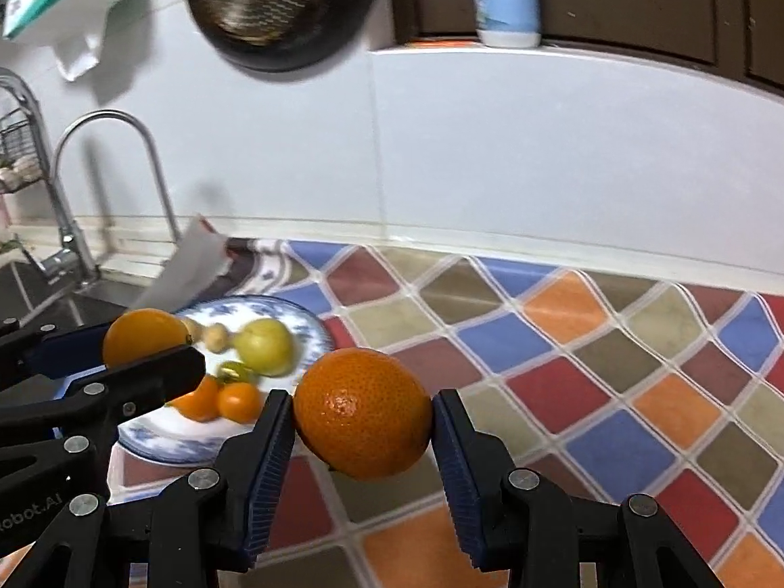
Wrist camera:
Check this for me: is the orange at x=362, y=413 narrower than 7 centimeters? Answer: yep
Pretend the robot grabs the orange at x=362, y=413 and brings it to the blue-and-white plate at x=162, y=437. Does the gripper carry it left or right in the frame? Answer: left
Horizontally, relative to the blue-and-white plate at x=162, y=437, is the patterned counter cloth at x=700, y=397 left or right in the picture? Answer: right
